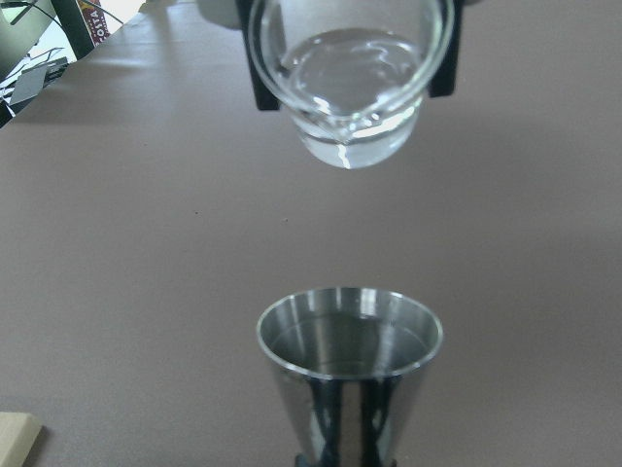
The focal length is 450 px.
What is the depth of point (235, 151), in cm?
54.3
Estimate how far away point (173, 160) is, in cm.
53.9
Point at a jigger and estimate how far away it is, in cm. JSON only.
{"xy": [348, 364], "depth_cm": 14.2}
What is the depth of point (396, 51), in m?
0.13
